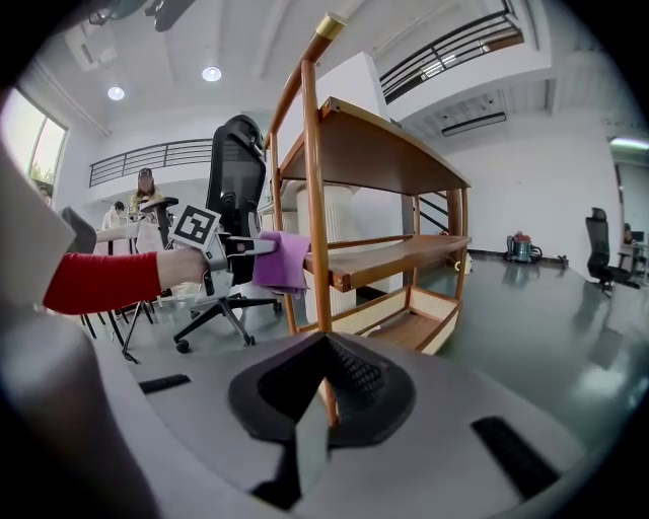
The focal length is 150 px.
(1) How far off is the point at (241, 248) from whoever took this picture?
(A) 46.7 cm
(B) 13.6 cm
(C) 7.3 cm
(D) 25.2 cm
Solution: D
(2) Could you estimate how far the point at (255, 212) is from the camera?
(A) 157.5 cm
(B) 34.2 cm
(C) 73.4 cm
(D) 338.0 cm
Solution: C
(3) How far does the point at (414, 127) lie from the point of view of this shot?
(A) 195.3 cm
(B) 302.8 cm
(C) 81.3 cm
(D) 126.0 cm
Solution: A
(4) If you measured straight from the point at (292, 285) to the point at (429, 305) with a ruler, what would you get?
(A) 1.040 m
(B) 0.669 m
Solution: B
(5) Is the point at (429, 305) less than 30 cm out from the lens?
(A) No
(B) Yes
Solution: A
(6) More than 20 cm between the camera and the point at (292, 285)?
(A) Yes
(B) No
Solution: A
